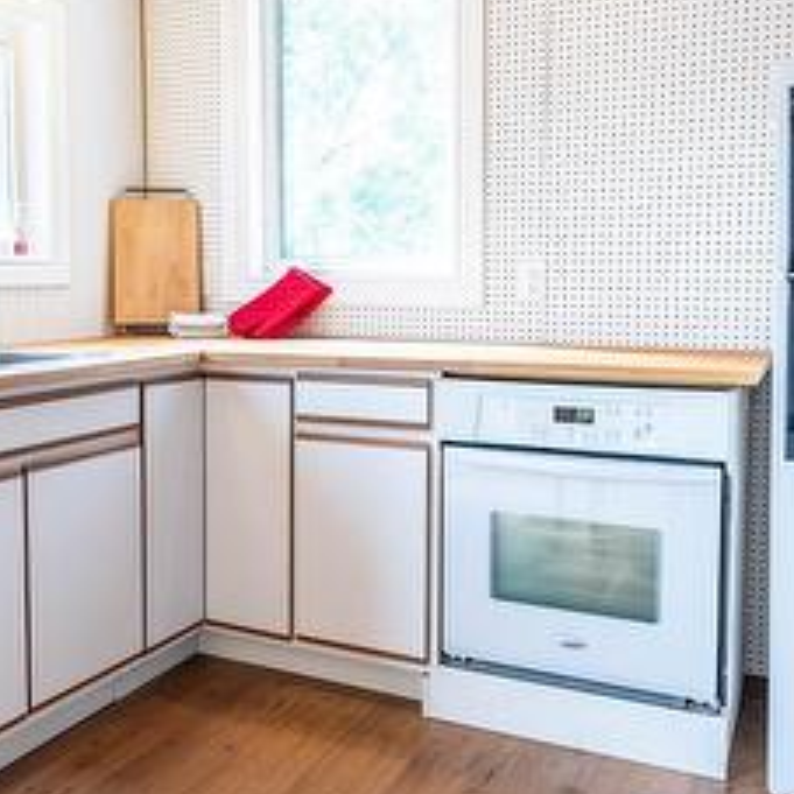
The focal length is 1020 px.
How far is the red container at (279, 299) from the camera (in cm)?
328.5
